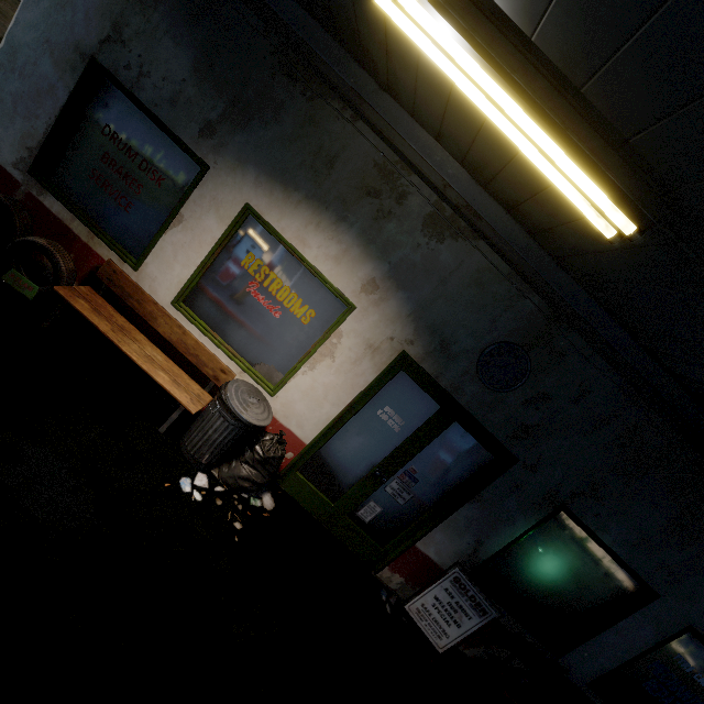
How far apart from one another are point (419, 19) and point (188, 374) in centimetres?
423

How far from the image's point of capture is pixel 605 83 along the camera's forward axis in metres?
1.52

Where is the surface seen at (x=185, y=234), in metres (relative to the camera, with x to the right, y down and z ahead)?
(-1.99, -1.40, 4.21)

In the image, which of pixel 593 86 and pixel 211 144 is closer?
pixel 593 86

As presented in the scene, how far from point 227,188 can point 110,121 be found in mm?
1601

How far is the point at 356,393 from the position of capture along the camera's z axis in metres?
4.35

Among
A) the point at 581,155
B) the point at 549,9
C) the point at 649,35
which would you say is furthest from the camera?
the point at 581,155

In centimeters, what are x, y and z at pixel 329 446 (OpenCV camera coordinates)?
(-30, 124, 465)

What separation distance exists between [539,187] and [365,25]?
6.04 feet

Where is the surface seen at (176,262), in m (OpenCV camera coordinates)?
(-2.14, -1.09, 4.29)

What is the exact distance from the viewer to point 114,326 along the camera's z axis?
411 cm

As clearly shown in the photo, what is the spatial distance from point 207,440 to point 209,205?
8.89 feet

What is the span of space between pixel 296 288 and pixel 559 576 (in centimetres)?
500

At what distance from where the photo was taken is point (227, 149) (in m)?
3.95

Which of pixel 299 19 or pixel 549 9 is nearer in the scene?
pixel 549 9

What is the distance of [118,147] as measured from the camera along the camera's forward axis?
163 inches

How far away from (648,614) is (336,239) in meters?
6.09

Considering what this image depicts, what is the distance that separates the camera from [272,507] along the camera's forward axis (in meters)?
4.45

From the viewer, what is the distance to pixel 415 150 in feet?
11.4

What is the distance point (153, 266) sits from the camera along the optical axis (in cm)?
434

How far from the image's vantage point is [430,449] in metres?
4.48

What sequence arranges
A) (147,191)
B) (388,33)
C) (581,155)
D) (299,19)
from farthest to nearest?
(147,191), (299,19), (388,33), (581,155)

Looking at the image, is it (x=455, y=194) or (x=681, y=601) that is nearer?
(x=455, y=194)
